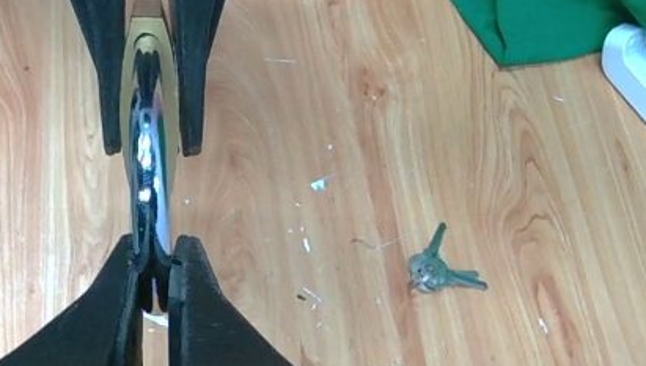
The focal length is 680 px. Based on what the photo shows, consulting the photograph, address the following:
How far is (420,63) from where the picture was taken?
499 mm

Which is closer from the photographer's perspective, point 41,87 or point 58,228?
point 58,228

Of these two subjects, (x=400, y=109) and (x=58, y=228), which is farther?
(x=400, y=109)

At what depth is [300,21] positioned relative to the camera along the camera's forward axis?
1.598 ft

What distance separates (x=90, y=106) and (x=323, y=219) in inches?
6.57

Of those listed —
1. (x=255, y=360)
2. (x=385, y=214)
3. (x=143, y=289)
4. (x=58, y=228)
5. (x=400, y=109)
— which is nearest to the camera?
(x=255, y=360)

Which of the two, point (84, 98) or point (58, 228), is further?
point (84, 98)

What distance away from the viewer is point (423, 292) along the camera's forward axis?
43.3 cm

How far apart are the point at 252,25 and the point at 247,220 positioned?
145mm

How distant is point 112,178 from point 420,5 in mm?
263

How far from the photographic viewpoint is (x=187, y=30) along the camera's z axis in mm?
189

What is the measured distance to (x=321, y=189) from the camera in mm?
443

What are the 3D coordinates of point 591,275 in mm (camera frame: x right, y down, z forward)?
(166, 58, 469)

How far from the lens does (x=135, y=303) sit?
0.099m

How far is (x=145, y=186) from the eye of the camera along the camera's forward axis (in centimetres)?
13.4

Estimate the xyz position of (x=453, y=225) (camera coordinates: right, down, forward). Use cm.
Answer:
(8.0, 2.7, 45.7)

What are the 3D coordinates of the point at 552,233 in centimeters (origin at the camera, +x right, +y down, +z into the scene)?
(14.4, 3.2, 47.3)

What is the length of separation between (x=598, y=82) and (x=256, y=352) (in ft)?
1.636

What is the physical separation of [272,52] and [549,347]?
0.256m

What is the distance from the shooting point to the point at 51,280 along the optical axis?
0.376 m

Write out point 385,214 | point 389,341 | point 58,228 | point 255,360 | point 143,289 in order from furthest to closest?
point 385,214 > point 389,341 > point 58,228 > point 143,289 > point 255,360

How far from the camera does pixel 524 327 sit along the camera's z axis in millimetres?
443

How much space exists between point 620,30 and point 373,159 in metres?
0.206
